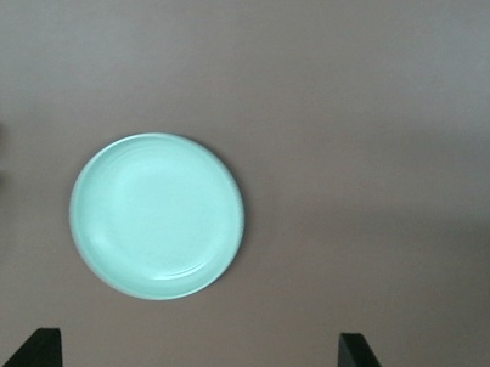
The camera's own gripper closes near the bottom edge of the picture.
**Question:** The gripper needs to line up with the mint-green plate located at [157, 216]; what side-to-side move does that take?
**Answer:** Maybe 7.7 centimetres to the left.

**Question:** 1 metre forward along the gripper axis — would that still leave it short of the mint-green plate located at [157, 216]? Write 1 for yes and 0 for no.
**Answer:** 0

